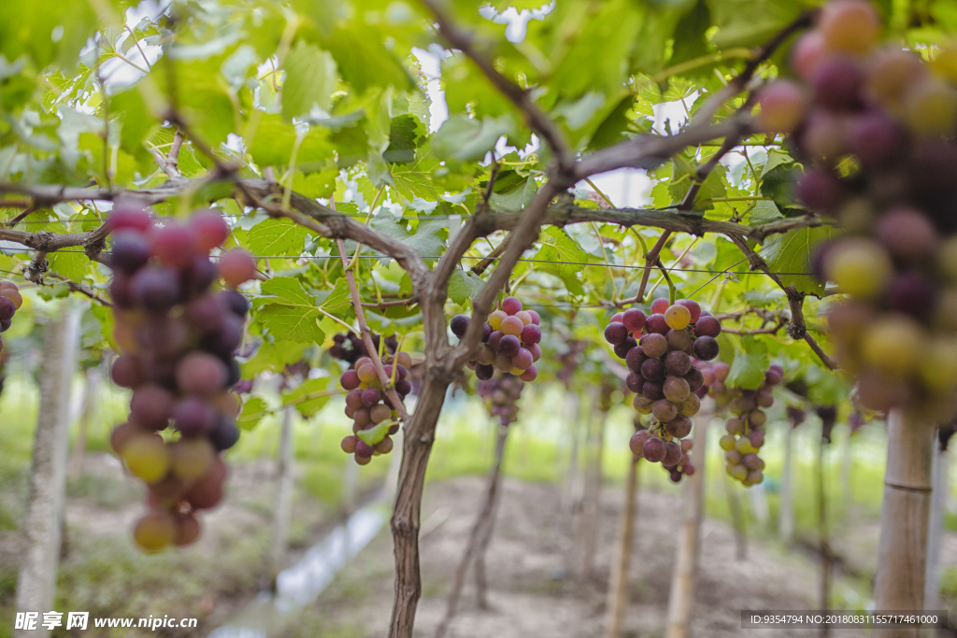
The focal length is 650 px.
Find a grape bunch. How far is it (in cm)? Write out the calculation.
Pixel: (177, 362)
Edge pixels: (174, 222), (177, 544)
Apparent size = √((177 − 174)² + (544 − 222)²) = 322 px
True size ≈ 21.9 cm
Depth = focal length × true size ÷ apparent size = 650 × 21.9 ÷ 322 = 44.2 cm
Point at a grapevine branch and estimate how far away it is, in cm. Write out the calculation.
Pixel: (368, 334)
Edge pixels: (335, 241), (403, 419)
Apparent size = √((403 − 335)² + (419 − 241)²) = 191 px
True size ≈ 20.7 cm
Depth = focal length × true size ÷ apparent size = 650 × 20.7 ÷ 191 = 70.4 cm
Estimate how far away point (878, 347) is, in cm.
36.5
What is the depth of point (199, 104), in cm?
51.7
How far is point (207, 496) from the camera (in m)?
0.455
